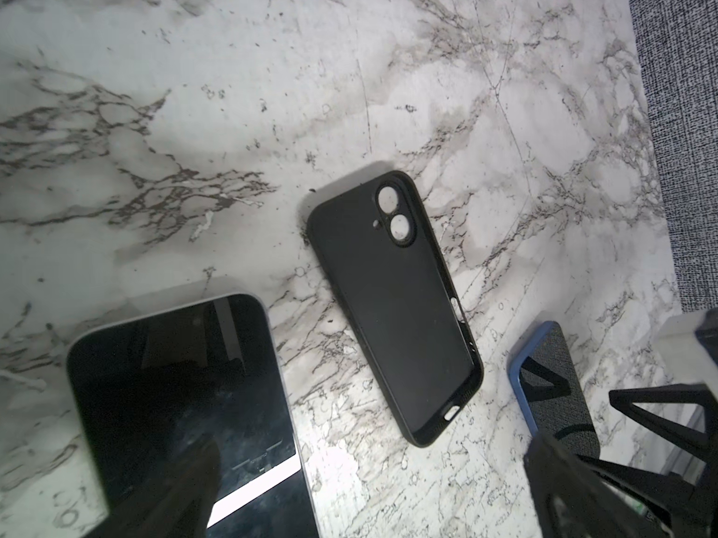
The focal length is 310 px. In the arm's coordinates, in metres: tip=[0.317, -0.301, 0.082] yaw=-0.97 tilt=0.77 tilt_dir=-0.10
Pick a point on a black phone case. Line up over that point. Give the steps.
Black phone case: pixel (388, 277)
Spot straight below the gripper: (293, 398)
Gap right in the image: about 0.062 m
Gap up in the image: about 0.057 m
Image right, in the arm's axes = (cos(yaw), sin(yaw)) = (cos(-0.97), sin(-0.97)) = (0.565, -0.825)
Image up, in the arm's axes = (-sin(yaw), cos(yaw)) = (0.825, 0.565)
Move = gap right * image right + gap up * image up = 0.062 * (0.565, -0.825) + 0.057 * (0.825, 0.565) = (0.082, -0.019) m
New position = tip + move = (0.317, -0.301) + (0.082, -0.019) = (0.399, -0.320) m
Length of the move = sqrt(0.082^2 + (-0.019)^2) = 0.084 m
Lined up before the move (within 0.02 m)? 0.084 >= 0.02, so no
